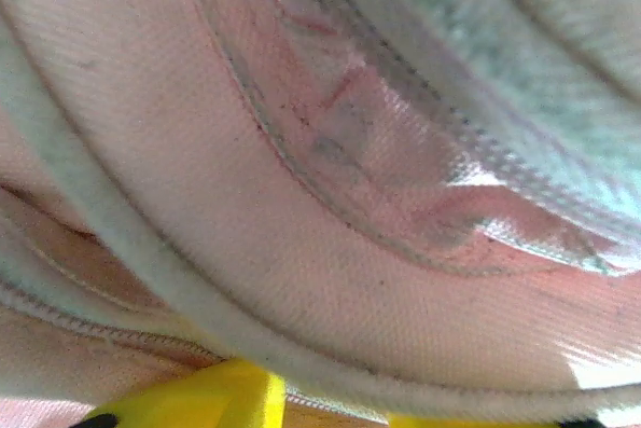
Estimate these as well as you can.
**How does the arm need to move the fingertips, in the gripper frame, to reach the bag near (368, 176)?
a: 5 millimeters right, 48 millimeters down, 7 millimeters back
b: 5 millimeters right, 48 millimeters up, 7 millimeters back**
b

